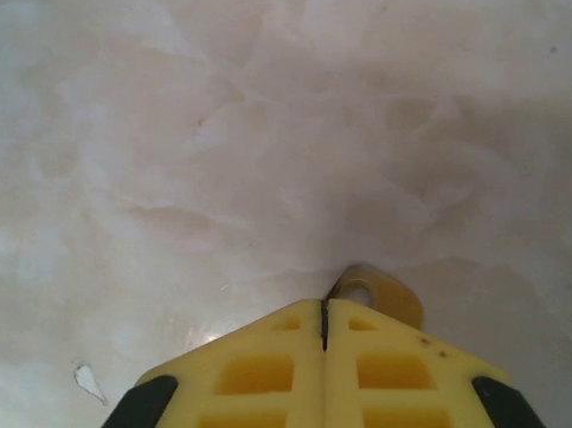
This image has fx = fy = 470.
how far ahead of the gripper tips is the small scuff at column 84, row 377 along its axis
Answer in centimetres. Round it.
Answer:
1 centimetre
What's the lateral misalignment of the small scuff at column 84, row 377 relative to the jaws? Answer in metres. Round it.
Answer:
left by 0.06 metres
